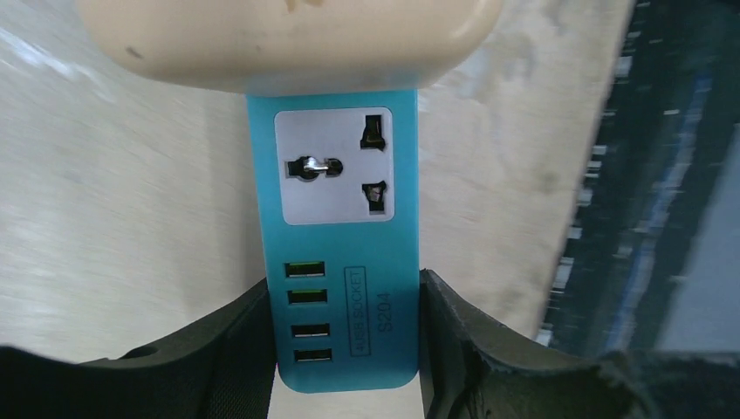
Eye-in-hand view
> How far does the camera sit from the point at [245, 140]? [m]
0.134m
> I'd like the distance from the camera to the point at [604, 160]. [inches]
8.1in
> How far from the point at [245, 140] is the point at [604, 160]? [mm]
187mm
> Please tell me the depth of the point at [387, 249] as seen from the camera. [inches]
4.6in
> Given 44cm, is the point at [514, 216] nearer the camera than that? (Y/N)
Y
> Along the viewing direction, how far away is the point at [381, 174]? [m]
0.112m
